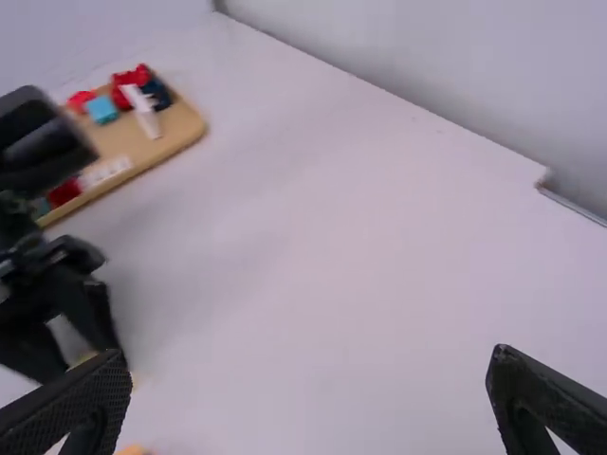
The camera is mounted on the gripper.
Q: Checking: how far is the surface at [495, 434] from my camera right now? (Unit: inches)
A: approximately 8.4 in
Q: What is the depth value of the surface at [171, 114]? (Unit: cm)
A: approximately 51.8 cm
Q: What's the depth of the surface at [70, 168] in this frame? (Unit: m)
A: approximately 0.268 m
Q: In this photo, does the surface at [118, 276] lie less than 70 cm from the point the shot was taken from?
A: yes
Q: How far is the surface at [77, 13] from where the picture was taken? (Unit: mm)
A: approximately 627 mm
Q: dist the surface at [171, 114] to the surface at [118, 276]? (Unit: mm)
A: approximately 266 mm
